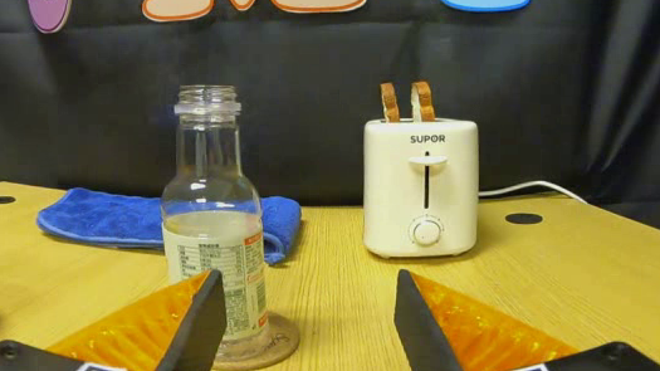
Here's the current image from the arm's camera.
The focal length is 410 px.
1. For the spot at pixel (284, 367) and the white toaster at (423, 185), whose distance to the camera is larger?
The white toaster at (423, 185)
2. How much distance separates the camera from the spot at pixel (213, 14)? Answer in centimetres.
60.0 cm
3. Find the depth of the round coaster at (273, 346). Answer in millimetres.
275 mm
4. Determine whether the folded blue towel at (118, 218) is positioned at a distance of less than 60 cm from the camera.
Yes
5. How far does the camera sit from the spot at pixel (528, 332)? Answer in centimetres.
10.2 cm
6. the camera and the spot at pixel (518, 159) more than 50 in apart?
No
